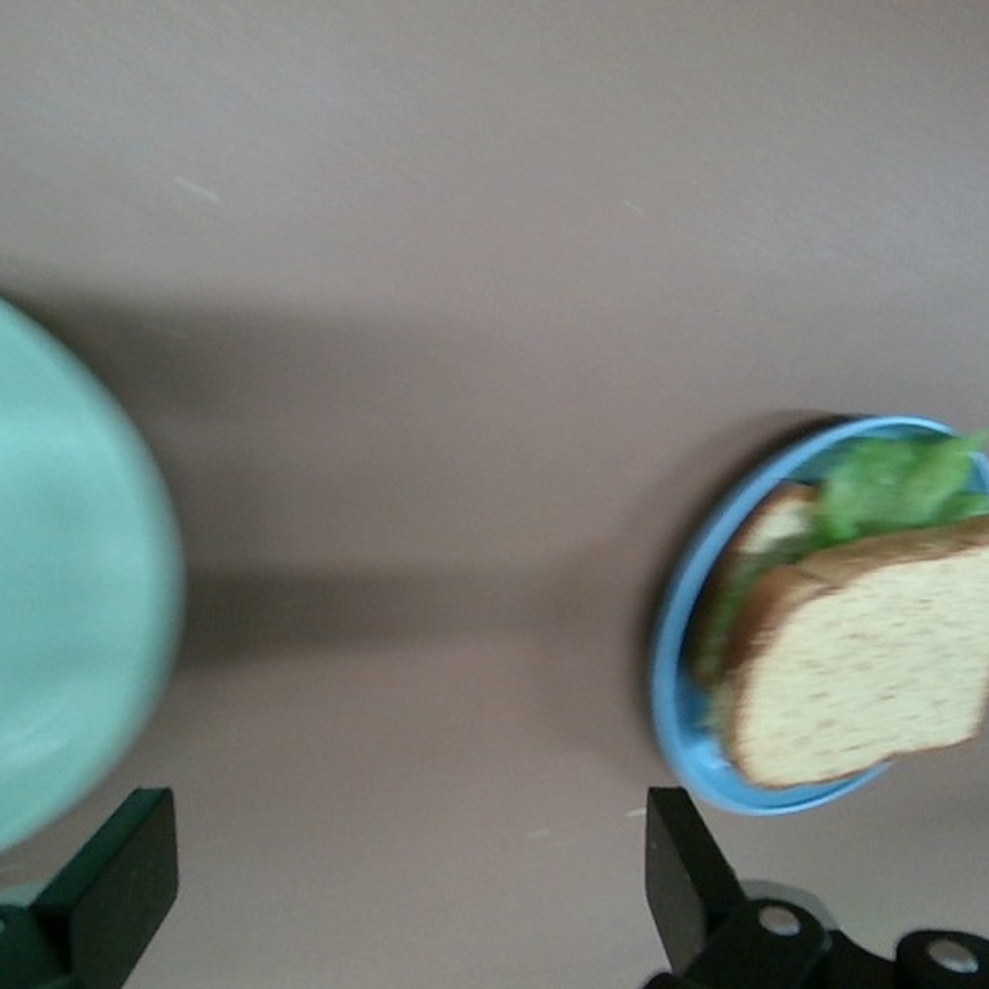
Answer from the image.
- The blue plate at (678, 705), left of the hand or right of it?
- The blue plate at (678, 705)? right.
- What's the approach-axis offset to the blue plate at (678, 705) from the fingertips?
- About 18.3 centimeters.
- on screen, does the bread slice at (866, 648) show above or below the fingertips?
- The bread slice at (866, 648) appears above the fingertips in the shot.
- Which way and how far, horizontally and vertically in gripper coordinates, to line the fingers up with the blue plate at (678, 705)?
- Move 10.5 centimeters to the right and 4.3 centimeters down.
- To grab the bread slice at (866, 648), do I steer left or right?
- Hmm, right.
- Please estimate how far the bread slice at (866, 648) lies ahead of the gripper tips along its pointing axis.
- Roughly 15.4 centimeters.
